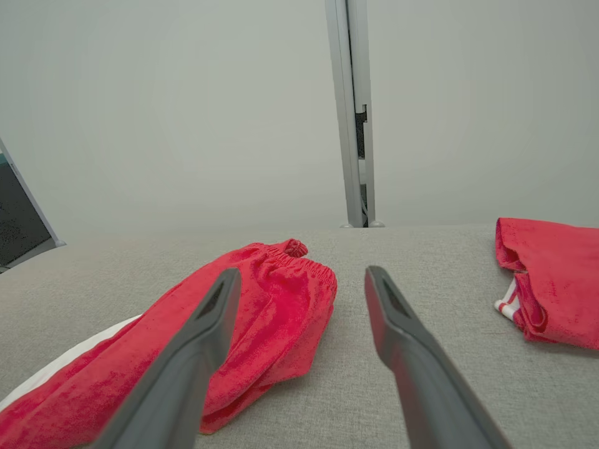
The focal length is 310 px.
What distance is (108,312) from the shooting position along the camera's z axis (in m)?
0.333

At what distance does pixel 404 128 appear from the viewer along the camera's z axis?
25.48 inches

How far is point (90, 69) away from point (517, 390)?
0.962 m

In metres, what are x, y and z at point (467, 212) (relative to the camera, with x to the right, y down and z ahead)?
(0.371, -0.027, 0.684)

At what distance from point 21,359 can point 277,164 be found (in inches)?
22.49

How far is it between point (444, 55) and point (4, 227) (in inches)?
70.28

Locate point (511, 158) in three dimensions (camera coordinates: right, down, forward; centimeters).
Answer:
(42.4, -13.3, 62.1)

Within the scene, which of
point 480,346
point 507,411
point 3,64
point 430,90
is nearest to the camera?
point 507,411

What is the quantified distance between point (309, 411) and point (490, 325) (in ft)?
0.521

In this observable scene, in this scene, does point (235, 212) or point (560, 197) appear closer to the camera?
point (560, 197)

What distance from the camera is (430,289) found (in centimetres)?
29.0

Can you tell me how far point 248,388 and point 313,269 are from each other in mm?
105

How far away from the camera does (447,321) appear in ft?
0.816

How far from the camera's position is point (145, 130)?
771 mm

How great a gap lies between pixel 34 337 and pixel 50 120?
74.3 centimetres

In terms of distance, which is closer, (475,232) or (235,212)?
(475,232)

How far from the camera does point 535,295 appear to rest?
222 millimetres

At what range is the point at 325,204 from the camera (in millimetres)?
748

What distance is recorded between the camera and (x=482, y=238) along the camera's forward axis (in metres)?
0.364

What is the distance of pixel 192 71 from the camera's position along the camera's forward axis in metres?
0.689

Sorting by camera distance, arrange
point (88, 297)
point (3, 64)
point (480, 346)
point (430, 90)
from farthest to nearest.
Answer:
point (3, 64), point (430, 90), point (88, 297), point (480, 346)

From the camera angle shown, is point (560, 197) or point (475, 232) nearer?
point (475, 232)

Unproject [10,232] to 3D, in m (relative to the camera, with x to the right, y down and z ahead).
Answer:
(-1.318, 0.034, 1.352)
